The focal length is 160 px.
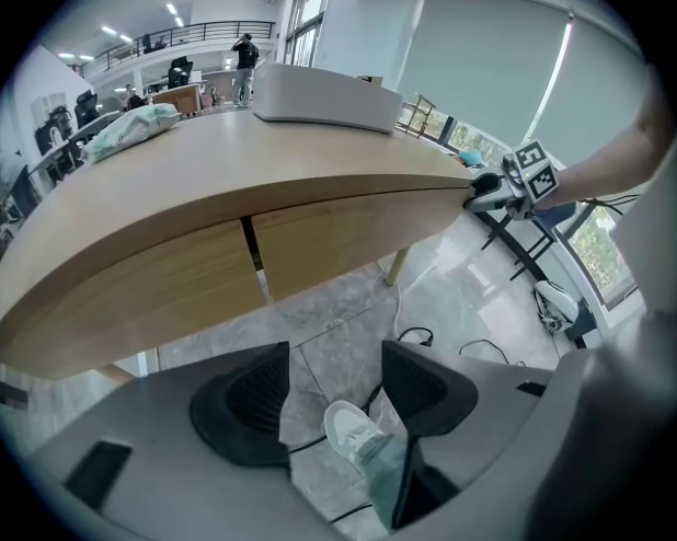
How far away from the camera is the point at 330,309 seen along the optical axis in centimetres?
53.0

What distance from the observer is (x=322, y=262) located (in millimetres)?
160

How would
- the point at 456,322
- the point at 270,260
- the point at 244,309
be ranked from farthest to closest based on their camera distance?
the point at 456,322
the point at 244,309
the point at 270,260

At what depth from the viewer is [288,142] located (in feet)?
0.387

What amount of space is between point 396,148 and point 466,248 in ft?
3.561

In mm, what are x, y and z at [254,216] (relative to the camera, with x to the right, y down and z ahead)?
(-46, -30, 82)

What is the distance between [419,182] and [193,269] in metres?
0.197

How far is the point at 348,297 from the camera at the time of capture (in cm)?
56.9

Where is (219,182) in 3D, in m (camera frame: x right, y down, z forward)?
(-0.060, -0.044, 0.066)

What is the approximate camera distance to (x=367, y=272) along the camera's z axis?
65.1 centimetres

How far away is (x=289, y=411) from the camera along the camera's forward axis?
33.9 centimetres

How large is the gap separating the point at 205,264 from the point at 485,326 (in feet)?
3.137

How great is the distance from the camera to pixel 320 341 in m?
0.465

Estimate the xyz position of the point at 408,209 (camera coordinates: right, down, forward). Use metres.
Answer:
(0.077, -0.067, 0.169)

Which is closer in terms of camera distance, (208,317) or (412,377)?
(412,377)

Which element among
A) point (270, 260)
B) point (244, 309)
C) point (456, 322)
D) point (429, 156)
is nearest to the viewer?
point (270, 260)

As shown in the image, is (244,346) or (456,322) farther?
(456,322)

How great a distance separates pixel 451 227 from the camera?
3.512 feet

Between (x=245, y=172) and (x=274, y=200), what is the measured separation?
0.024m

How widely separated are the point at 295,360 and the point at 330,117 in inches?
21.60

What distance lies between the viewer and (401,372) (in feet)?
0.245

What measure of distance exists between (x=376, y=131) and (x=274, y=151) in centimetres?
27.2

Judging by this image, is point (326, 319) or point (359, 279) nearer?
point (326, 319)
